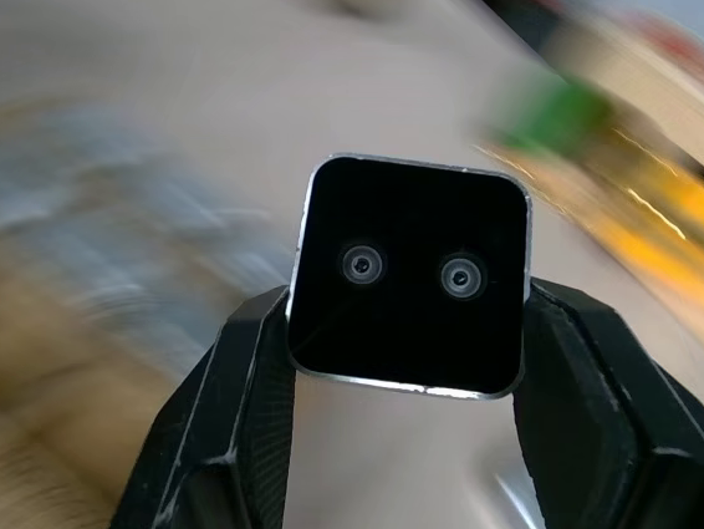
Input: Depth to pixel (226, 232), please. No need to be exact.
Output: The camera is 21 centimeters from pixel (226, 232).
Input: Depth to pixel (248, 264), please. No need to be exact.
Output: The camera is 20 centimeters from pixel (248, 264).
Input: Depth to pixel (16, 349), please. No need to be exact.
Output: The camera is 16 centimeters from pixel (16, 349).
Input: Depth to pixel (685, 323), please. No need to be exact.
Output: The camera is 39 centimeters from pixel (685, 323).
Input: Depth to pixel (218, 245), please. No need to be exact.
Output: The camera is 20 centimeters from pixel (218, 245).
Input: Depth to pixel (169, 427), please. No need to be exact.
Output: The camera is 6 centimeters from pixel (169, 427).
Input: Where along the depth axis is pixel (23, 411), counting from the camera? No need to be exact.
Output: It's 14 centimeters away.
